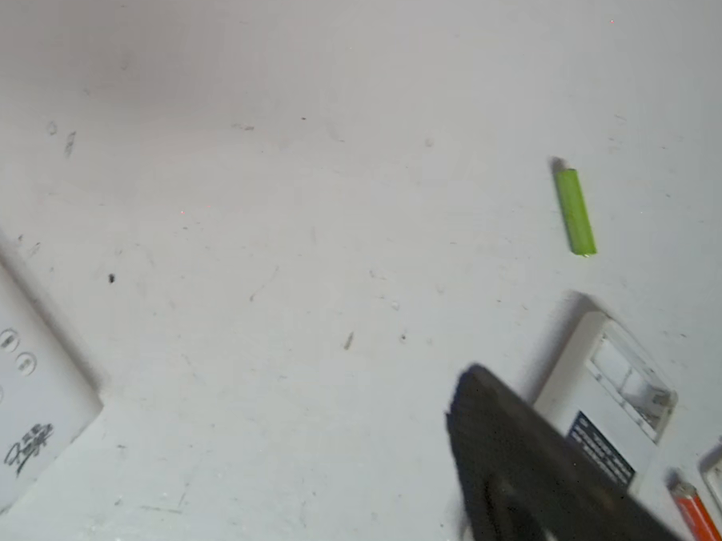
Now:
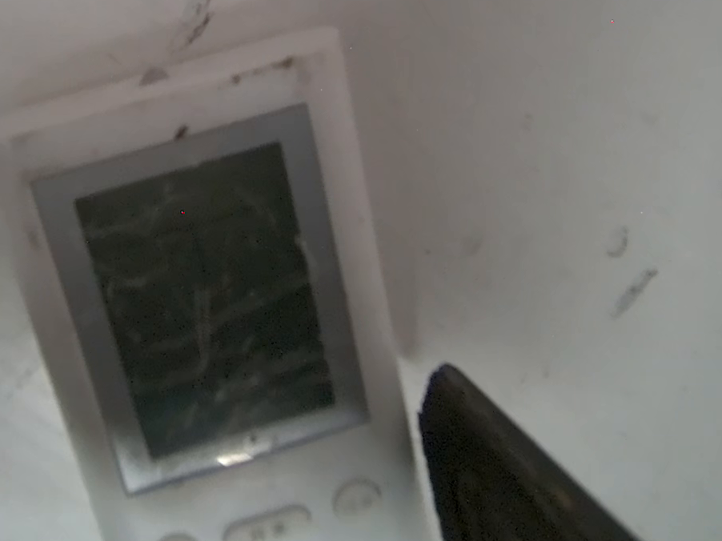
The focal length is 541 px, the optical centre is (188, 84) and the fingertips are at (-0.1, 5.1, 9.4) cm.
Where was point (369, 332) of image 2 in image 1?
out of view
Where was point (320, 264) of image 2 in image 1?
out of view
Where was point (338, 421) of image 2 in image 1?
out of view
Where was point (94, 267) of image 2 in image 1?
out of view
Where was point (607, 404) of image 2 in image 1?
[83, 194]
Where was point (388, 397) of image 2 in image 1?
out of view
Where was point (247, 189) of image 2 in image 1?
out of view
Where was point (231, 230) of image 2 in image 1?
out of view
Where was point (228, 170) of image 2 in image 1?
out of view
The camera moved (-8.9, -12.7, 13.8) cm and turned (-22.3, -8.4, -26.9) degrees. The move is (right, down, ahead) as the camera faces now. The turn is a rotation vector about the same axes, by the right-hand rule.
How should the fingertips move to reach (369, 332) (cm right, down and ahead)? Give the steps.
In image 1: out of view, so can't triangulate
Estimated depth ≈ 8.4 cm
Right of the camera ≈ 2.8 cm
Down from the camera ≈ 3.6 cm
Offset = (right, down, depth) − fingertips = (2.8, 3.6, 8.4) − (-0.1, 5.1, 9.4) = (2.9, -1.5, -1.0) cm
Between the fingers? maybe
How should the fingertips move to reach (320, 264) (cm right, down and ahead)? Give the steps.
In image 1: out of view, so can't triangulate
Estimated depth ≈ 8.1 cm
Right of the camera ≈ 2.0 cm
Down from the camera ≈ 2.5 cm
Offset = (right, down, depth) − fingertips = (2.0, 2.5, 8.1) − (-0.1, 5.1, 9.4) = (2.1, -2.6, -1.3) cm
Between the fingers? no
